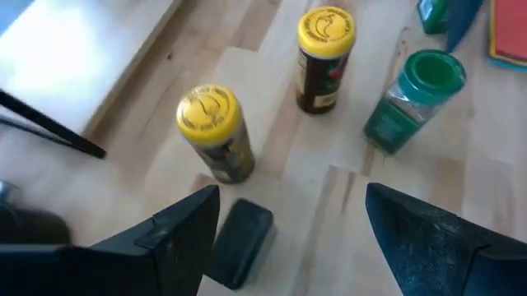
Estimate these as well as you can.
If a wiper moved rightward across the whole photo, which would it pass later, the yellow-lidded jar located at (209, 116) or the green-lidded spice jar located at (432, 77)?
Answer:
the green-lidded spice jar
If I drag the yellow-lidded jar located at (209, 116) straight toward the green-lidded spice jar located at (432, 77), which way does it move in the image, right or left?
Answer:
right
